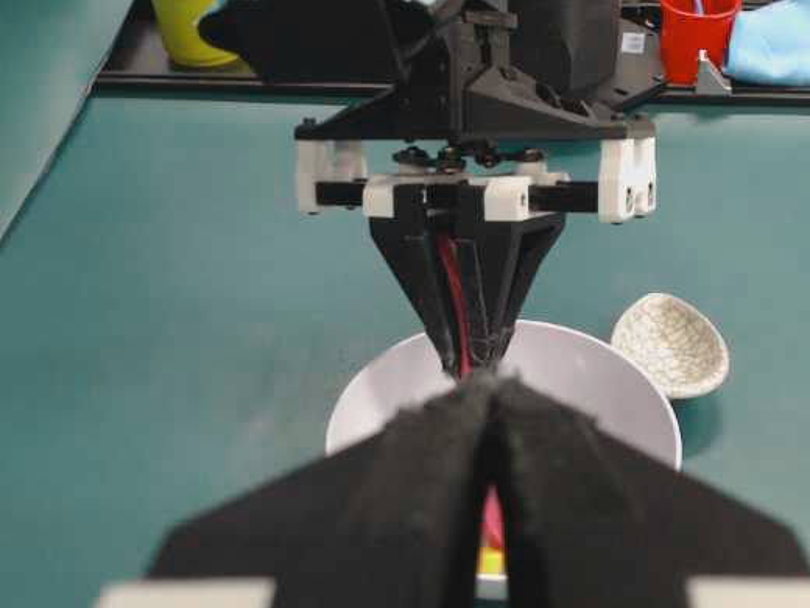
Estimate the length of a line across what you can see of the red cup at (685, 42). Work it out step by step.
Real span: about 5.2 cm
Edge pixels: (661, 42), (728, 42)
Span in pixels = 728 - 661 = 67 px
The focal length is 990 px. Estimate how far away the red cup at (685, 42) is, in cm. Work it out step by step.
Distance = focal length * real span / span in pixels = 990 * 5.2 / 67 = 76.8 cm
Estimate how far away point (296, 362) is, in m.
0.536
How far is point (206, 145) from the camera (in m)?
0.694
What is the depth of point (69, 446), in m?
0.491
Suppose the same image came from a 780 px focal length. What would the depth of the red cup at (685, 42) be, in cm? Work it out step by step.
Distance = focal length * real span / span in pixels = 780 * 5.2 / 67 = 60.5 cm
